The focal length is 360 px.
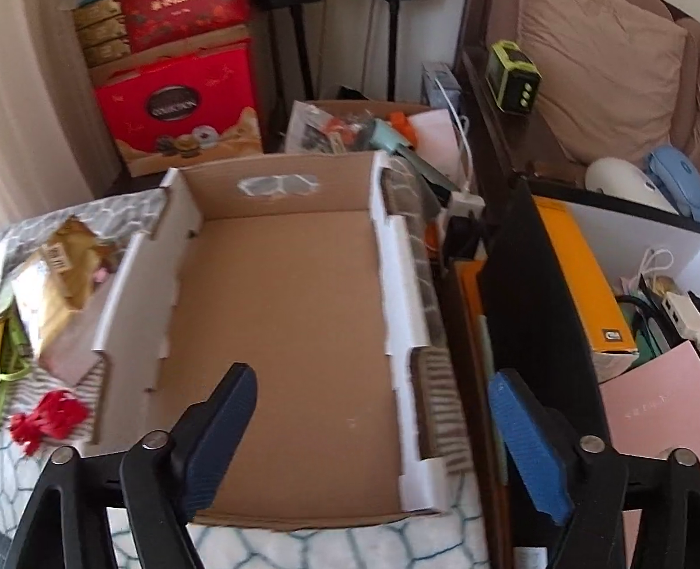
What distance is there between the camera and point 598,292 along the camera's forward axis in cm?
17.8

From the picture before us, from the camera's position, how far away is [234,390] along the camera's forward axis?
9.4cm

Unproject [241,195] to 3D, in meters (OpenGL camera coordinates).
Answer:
(-0.094, 0.075, -0.292)

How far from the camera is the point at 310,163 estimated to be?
276mm

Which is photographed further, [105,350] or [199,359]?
[199,359]

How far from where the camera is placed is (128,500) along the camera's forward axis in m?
0.05

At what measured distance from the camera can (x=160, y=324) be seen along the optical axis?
9.13 inches

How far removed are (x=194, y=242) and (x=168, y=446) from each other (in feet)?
0.83

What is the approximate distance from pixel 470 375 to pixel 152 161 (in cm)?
72.9

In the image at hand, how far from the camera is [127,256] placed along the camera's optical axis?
20.4 centimetres

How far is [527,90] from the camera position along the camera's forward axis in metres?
0.43

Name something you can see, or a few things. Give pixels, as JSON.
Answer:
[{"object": "gold tissue pack", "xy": [63, 270]}]

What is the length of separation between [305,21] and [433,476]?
91.0cm

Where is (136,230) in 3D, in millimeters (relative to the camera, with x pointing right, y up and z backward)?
(-216, 52, -312)

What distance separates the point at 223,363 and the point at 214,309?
0.04 meters

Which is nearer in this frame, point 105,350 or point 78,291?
point 105,350

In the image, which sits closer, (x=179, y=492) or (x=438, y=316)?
(x=179, y=492)

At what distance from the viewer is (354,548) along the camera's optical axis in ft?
0.51
